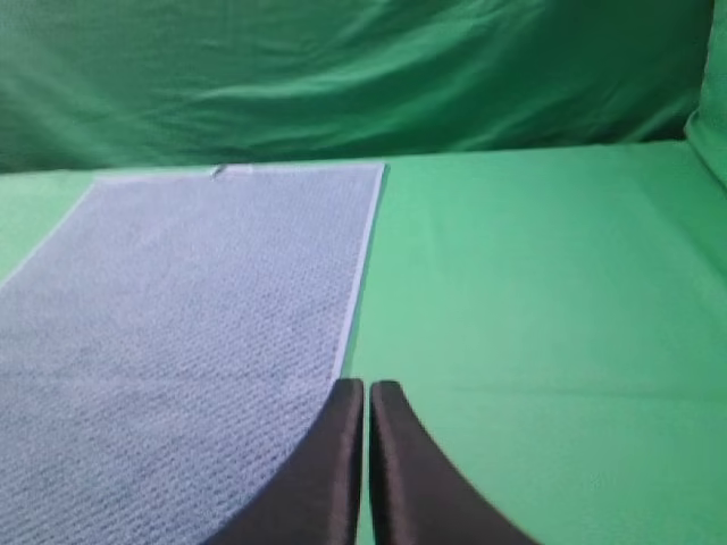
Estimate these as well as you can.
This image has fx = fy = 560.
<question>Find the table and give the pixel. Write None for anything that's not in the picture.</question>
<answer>(545, 285)</answer>
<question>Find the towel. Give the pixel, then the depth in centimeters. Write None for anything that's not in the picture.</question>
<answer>(194, 295), 54.3 centimeters</answer>
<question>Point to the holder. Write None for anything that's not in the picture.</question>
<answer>None</answer>
